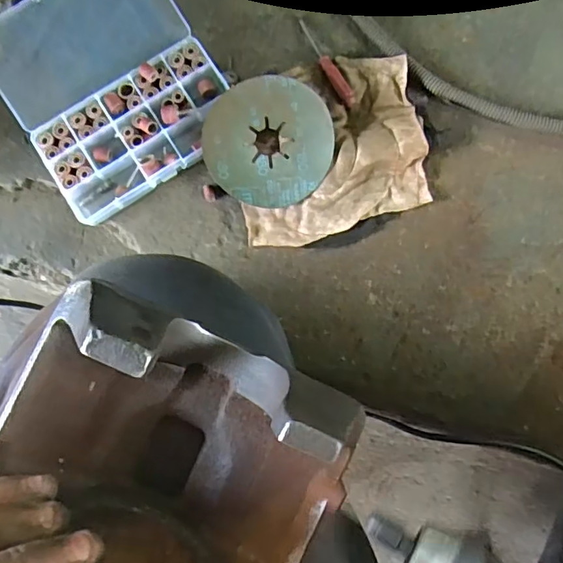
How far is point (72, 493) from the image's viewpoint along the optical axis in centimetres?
19.4

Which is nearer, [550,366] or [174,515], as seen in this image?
[174,515]

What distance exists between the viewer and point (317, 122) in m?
0.431

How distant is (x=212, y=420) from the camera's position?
20.7 cm

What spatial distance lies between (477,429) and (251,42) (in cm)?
39.8

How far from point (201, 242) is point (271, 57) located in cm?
18.4

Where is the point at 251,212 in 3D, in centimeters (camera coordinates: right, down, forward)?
(-2.6, -6.1, 44.6)

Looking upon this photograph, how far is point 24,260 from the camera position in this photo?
1.533ft

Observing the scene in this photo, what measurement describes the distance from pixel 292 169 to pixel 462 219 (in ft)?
0.507

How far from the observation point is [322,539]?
0.247 meters

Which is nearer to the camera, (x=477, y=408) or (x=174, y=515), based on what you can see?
(x=174, y=515)

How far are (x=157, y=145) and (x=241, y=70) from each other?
0.109 metres

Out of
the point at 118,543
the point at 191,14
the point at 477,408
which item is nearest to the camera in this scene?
the point at 118,543

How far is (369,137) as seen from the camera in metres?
0.435

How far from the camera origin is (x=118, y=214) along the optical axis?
1.491 ft

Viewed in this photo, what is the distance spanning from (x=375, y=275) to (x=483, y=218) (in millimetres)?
106

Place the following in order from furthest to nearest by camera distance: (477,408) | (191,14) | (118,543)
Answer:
(191,14) > (477,408) > (118,543)

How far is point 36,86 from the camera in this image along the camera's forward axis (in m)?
0.457

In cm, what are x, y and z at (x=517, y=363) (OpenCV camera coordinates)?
(19.8, 6.9, 42.8)

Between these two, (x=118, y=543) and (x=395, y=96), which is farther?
(x=395, y=96)

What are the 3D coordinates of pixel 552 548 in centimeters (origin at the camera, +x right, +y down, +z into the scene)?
(31.7, 31.2, 59.6)

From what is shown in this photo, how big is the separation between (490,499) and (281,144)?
1.662ft

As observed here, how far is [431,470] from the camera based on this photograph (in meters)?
0.640
